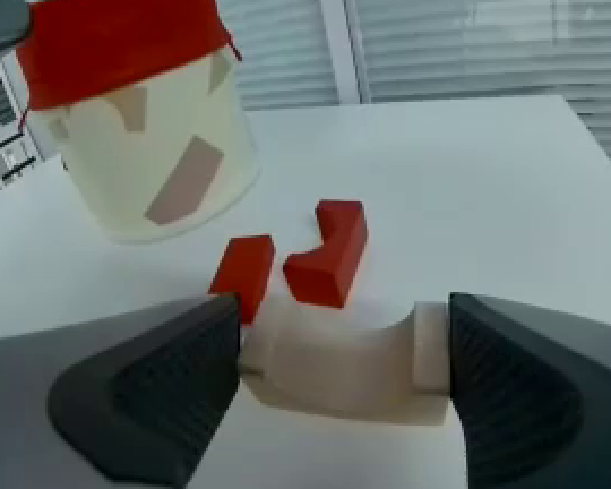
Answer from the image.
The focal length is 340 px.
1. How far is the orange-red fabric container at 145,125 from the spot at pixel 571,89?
Somewhere around 49.8 cm.
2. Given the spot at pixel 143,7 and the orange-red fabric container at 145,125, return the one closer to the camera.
I'd say the spot at pixel 143,7.
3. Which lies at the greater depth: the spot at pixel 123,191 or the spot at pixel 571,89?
The spot at pixel 571,89.
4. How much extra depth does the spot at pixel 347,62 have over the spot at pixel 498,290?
About 24.1 cm.
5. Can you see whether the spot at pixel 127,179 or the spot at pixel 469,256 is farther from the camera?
The spot at pixel 127,179 is deeper.
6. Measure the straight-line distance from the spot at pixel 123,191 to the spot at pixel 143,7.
Best guess: 13.4 cm.
